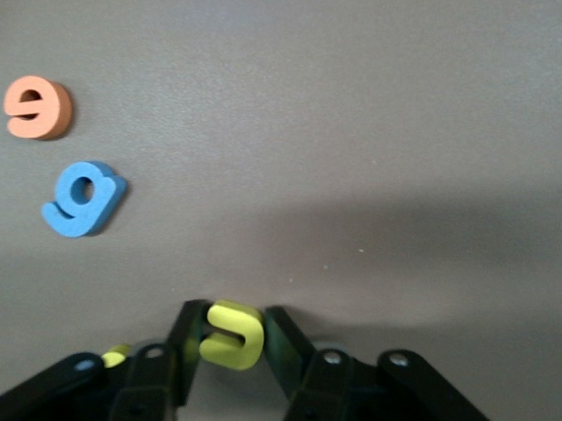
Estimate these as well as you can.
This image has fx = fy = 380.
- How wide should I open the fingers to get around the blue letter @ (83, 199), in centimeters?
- The blue letter @ (83, 199) has a width of 2.6 cm.
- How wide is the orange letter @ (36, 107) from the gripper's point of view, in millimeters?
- The real-world width of the orange letter @ (36, 107) is close to 28 mm.
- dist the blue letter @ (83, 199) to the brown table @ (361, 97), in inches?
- The blue letter @ (83, 199) and the brown table @ (361, 97) sit about 4.8 in from each other.
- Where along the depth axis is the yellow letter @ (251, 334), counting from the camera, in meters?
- The distance from the camera to the yellow letter @ (251, 334) is 0.149 m.
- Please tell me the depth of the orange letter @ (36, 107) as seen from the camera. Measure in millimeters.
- The orange letter @ (36, 107) lies at roughly 157 mm from the camera.
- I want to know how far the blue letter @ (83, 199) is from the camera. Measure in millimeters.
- The blue letter @ (83, 199) has a depth from the camera of 162 mm.
